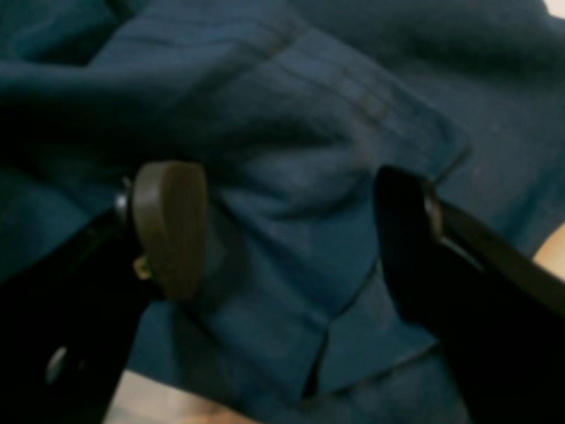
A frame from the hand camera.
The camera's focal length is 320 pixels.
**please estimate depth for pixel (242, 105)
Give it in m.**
0.099 m

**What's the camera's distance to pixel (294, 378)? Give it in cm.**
10.2 cm

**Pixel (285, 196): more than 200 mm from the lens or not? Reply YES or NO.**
NO

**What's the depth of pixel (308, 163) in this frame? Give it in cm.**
10.4 cm

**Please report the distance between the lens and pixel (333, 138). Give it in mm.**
105 mm

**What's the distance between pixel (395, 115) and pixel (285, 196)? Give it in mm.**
48 mm

